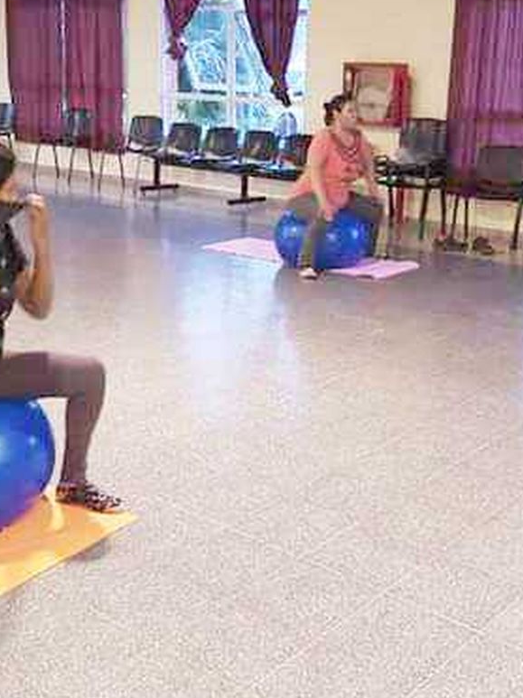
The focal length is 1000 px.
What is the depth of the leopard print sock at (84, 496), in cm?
291.2
